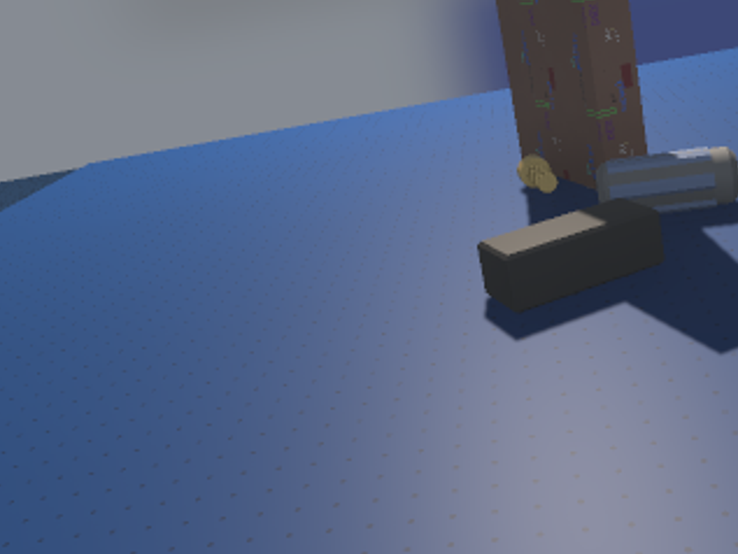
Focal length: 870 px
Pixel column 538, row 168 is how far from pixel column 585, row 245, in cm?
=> 13
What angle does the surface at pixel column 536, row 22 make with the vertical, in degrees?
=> 0
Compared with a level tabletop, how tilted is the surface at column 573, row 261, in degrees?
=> 90
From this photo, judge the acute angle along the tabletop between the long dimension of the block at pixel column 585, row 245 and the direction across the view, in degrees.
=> 18
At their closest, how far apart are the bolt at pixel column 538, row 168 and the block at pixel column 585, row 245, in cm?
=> 9
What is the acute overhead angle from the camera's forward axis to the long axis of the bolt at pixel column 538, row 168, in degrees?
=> 0
